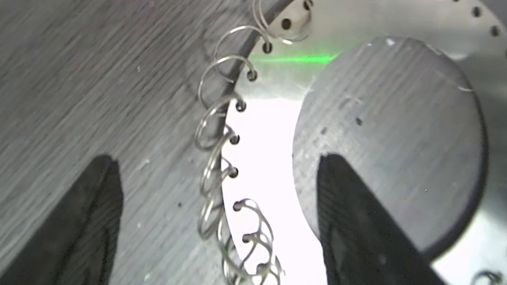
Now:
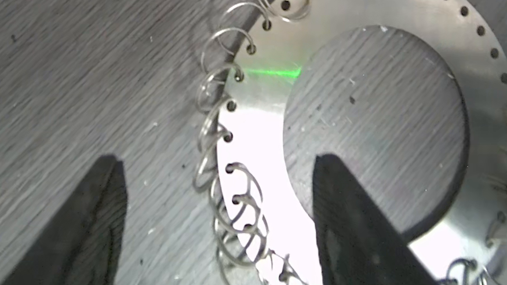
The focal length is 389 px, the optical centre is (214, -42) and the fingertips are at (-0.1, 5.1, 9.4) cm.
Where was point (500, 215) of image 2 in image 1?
out of view
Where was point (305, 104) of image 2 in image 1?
[309, 129]
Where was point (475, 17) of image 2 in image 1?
[488, 17]
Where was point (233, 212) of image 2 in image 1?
[244, 252]
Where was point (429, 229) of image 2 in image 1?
[445, 250]
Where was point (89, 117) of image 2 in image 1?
[74, 158]
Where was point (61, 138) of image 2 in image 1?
[44, 184]
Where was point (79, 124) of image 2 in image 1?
[63, 166]
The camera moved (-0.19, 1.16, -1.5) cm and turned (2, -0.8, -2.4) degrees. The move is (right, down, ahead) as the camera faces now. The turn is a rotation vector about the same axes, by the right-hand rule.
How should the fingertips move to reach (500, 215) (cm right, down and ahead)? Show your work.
Same point in image 1: out of view, so can't triangulate
Estimated depth ~ 17.2 cm
Right of the camera ~ 12.7 cm
Down from the camera ~ 10.7 cm
Offset = (right, down, depth) - fingertips = (12.7, 10.7, 17.2) - (-0.1, 5.1, 9.4) = (12.8, 5.6, 7.8) cm
Between the fingers? no
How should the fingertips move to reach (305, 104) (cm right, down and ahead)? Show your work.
Same point in image 1: (309, 129)
Lens distortion: small
Without the rotation = (309, 129) rotated by (-2, 0.8, 2.4) degrees = (309, 150)
Disparity in y = 150 - 104 = 46 px
Pixels from centre = 150 - (-42) = 192 px
Depth = (focal length * move down - pixels from centre * move ahead) / disparity = (389 * 1.16 - 192 * (-1.5)) / 46 = (451.24 - (-288)) / 46 = 739.24 / 46 = 16.1 cm
Right of the camera ~ 3.8 cm
Down from the camera ~ 5.7 cm
Offset = (right, down, depth) - fingertips = (3.8, 5.7, 16.1) - (-0.1, 5.1, 9.4) = (3.9, 0.6, 6.7) cm
Between the fingers? no
